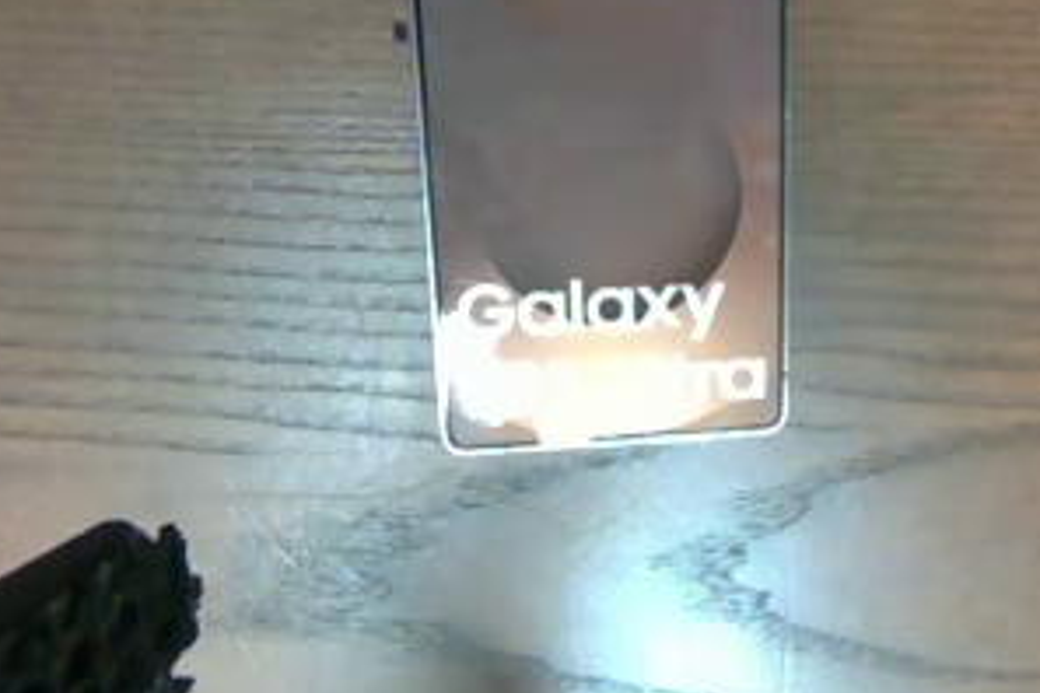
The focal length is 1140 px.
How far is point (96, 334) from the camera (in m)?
0.242
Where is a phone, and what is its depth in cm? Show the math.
Location: (597, 54)
Endpoints: (418, 58), (782, 54)
Size in the image = √((782 - 418)² + (58 - 54)²) = 364 px
Physical size ≈ 7.6 cm
Depth = focal length · physical size / size in the image = 1140 · 7.6 / 364 = 23.8 cm
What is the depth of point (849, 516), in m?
0.282
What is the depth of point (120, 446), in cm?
24.9
